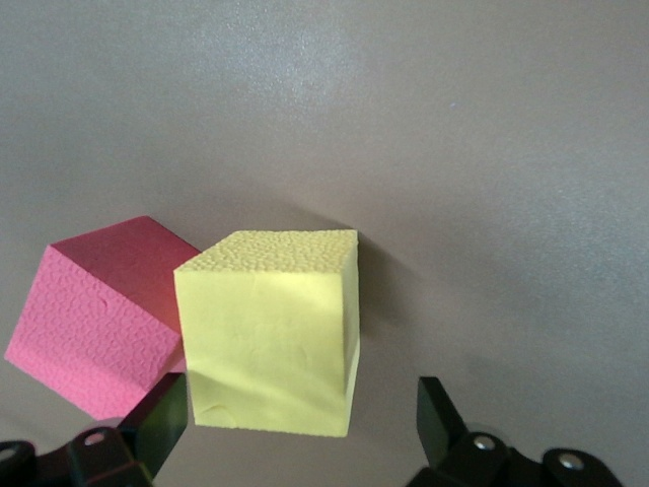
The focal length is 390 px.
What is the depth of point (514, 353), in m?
0.186
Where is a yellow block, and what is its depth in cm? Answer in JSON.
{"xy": [271, 335], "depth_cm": 13.5}
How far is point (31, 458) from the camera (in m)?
0.098
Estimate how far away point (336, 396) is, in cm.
13.8
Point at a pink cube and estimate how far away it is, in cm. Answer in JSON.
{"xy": [97, 320], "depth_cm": 14.7}
